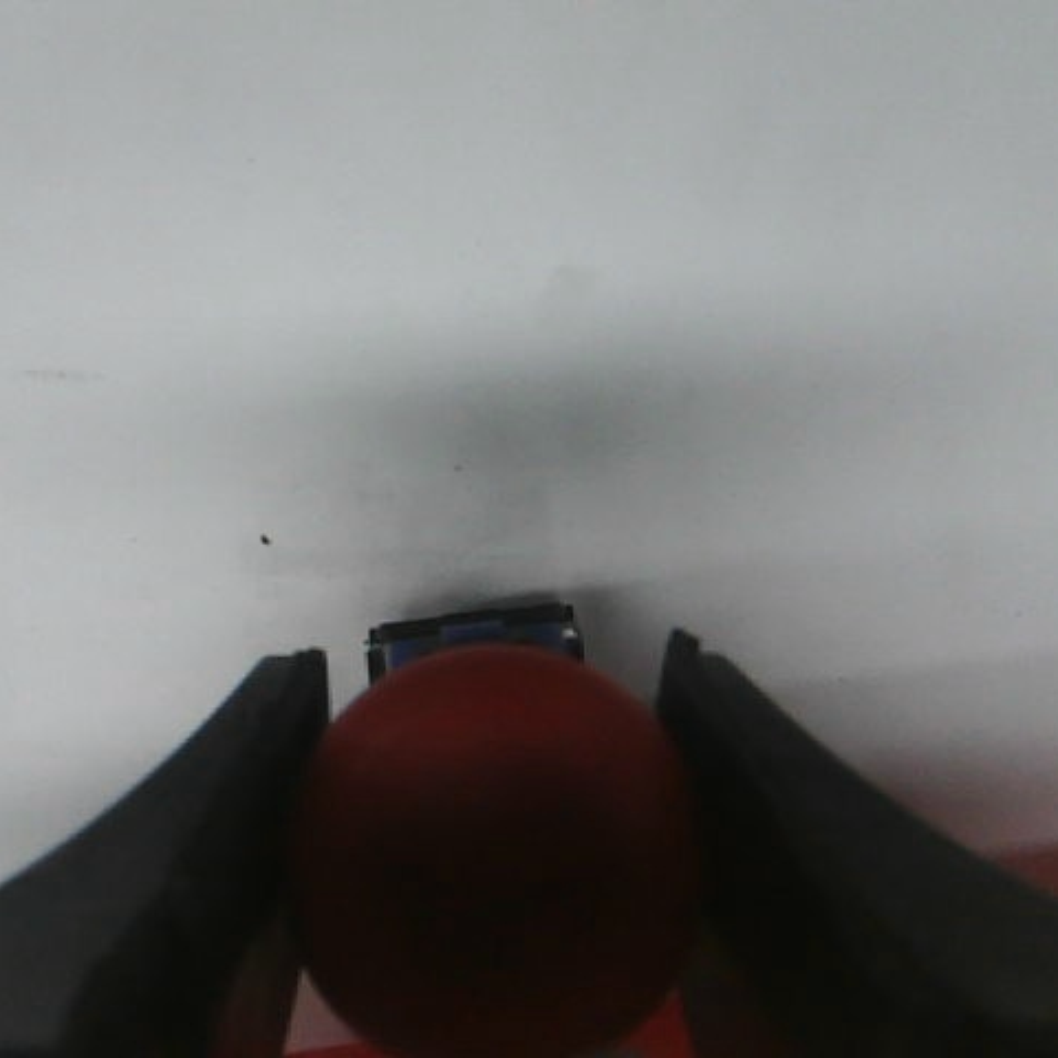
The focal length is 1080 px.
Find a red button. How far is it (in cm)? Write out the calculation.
Position in the image: (494, 873)
Opposite edges: (296, 827), (688, 827)
Span in the image = 688 - 296 = 392 px
Actual span ≈ 3.6 cm
Distance from the camera = focal length * actual span / span in the image = 1080 * 3.6 / 392 = 9.9 cm
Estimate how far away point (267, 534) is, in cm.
17.6
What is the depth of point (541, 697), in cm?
10.0
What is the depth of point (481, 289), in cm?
18.0
